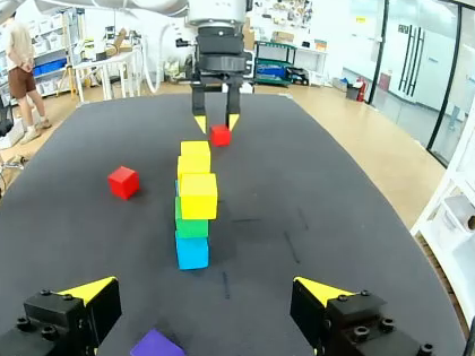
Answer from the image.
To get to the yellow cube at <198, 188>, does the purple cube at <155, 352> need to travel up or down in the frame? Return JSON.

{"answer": "up"}

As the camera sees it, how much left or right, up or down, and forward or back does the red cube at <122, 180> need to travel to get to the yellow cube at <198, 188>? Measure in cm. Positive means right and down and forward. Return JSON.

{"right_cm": 11.0, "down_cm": 1.6, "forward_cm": -10.4}

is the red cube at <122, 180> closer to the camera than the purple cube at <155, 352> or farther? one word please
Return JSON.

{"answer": "farther"}

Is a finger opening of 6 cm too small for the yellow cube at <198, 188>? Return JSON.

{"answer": false}

